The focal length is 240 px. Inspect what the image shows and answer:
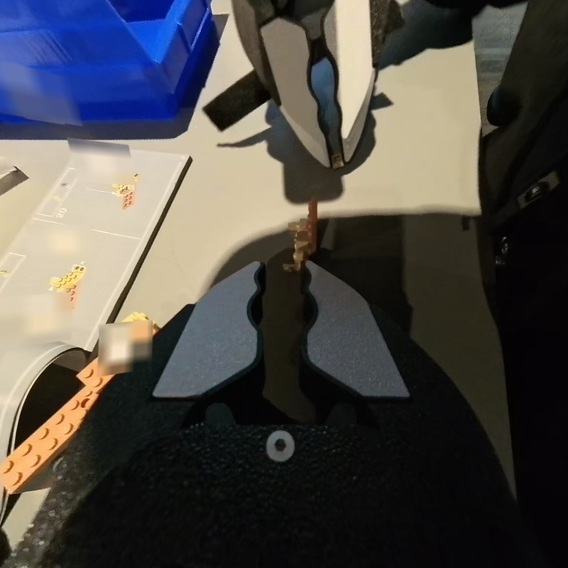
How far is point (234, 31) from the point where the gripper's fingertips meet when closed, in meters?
0.34

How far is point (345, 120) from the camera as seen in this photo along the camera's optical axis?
0.17 metres

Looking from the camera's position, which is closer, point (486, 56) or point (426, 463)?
point (426, 463)

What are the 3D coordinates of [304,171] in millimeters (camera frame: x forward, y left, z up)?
(206, -18, 97)

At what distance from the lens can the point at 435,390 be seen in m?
0.06

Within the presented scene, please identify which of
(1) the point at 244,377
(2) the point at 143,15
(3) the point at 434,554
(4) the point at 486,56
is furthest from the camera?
(4) the point at 486,56

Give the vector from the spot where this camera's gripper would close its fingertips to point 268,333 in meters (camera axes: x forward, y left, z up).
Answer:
(0.018, 0.010, -0.044)

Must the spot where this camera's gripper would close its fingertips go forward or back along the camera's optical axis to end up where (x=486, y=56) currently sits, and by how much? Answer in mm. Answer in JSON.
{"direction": "forward", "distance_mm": 1120}

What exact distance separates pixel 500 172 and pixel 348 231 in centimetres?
10.9

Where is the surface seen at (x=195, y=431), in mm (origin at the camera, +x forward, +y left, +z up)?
(52, 19, -32)

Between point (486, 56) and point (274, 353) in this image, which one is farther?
point (486, 56)

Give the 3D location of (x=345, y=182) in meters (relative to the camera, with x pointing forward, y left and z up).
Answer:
(0.197, -0.050, 0.084)

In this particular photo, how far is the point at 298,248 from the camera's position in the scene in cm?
15.7

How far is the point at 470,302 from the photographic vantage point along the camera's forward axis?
0.15m

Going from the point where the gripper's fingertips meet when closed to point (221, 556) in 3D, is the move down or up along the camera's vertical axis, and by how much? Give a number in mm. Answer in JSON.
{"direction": "down", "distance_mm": 52}

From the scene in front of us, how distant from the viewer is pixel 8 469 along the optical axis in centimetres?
11.3

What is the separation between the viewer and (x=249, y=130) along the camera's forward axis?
0.23m

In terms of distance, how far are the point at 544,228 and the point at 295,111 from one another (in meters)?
0.17

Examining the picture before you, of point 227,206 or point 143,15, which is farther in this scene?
point 143,15

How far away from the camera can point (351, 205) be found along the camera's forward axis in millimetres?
189

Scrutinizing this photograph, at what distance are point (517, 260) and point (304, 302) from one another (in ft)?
0.42

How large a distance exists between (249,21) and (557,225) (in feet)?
0.69

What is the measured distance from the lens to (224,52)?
27.9 centimetres

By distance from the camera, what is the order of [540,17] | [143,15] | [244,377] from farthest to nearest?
1. [143,15]
2. [540,17]
3. [244,377]

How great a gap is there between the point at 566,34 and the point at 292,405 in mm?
249

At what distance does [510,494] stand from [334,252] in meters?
0.15

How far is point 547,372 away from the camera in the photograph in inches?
4.62
